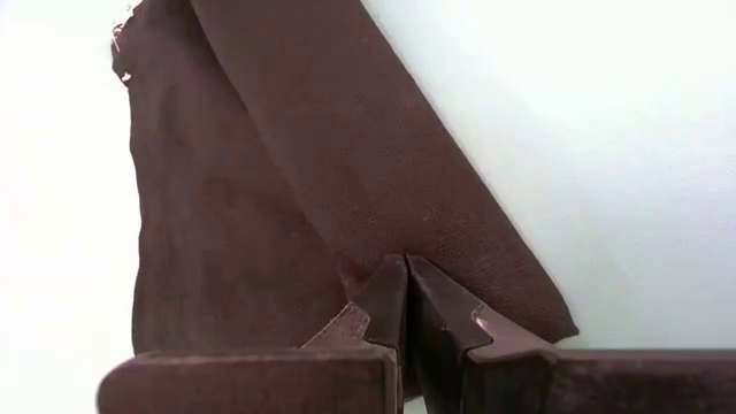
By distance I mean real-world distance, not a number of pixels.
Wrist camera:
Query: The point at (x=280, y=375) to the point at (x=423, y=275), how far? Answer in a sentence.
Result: Between the point at (x=280, y=375) and the point at (x=423, y=275), the distance is 5.9 cm.
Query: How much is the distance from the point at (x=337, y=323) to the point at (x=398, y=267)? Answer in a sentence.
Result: Taking depth into account, the point at (x=337, y=323) and the point at (x=398, y=267) are 3.3 cm apart.
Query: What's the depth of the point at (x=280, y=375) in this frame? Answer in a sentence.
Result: The camera sees the point at (x=280, y=375) at a depth of 3.6 cm.
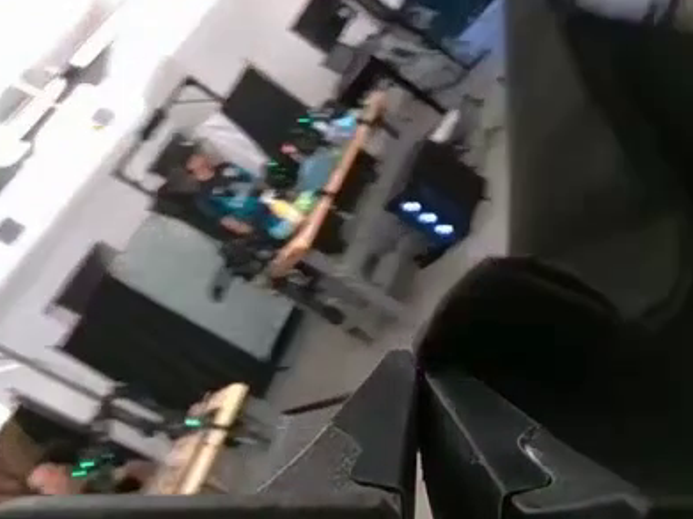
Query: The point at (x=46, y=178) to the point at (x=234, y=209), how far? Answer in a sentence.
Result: Between the point at (x=46, y=178) and the point at (x=234, y=209), the distance is 142.8 cm.
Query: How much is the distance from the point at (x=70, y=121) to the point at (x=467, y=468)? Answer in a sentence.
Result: Taking depth into account, the point at (x=70, y=121) and the point at (x=467, y=468) are 490.0 cm apart.
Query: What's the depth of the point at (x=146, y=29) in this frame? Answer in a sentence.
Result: The camera sees the point at (x=146, y=29) at a depth of 455.8 cm.
